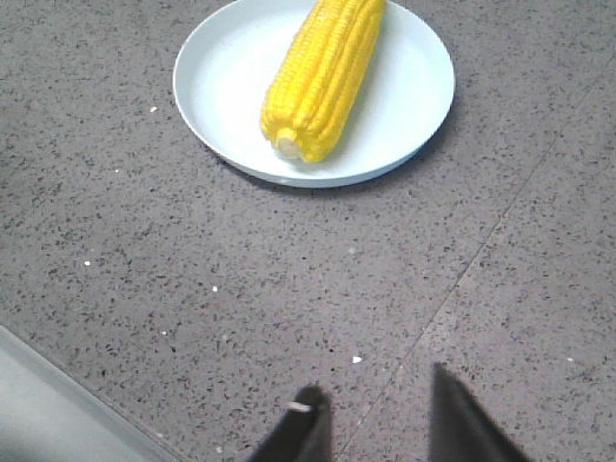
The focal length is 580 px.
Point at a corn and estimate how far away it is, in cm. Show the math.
Location: (310, 99)
Edge pixels: (285, 58), (358, 88)
Apparent span = sqrt((358 - 285)**2 + (88 - 58)**2) = 79 px
Physical span ~ 4.8 cm
Distance = focal length * physical span / apparent span = 580 * 4.8 / 79 = 35.2 cm
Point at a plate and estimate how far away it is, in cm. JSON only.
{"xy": [229, 59], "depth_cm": 41.4}
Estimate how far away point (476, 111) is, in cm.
40.3
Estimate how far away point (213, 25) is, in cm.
41.3
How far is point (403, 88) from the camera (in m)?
0.41
